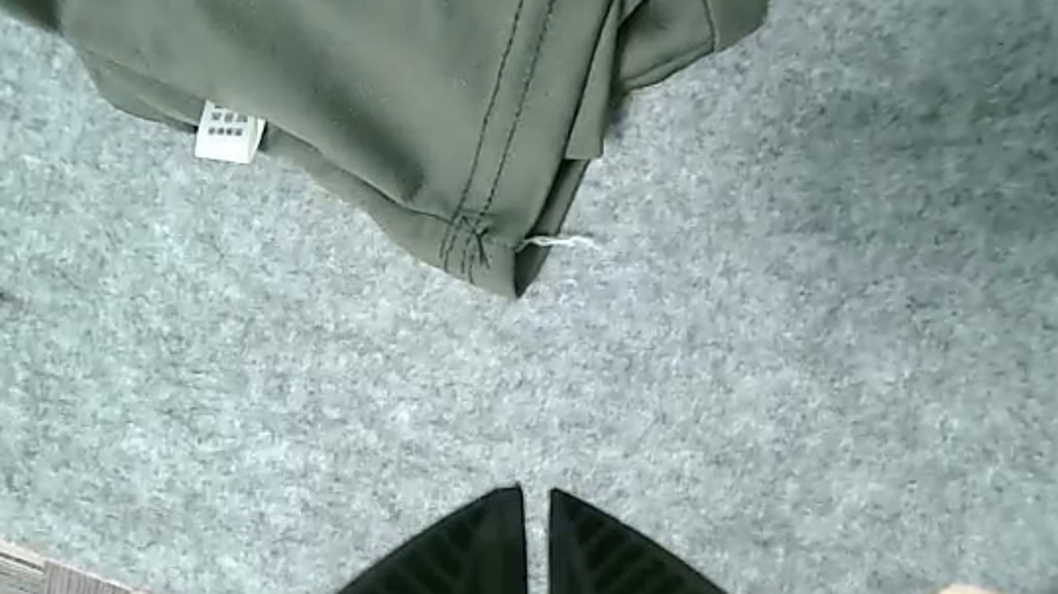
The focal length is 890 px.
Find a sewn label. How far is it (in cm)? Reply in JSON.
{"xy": [229, 128], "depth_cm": 21.1}
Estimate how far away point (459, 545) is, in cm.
11.8
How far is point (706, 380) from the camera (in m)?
0.230
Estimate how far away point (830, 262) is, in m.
0.218
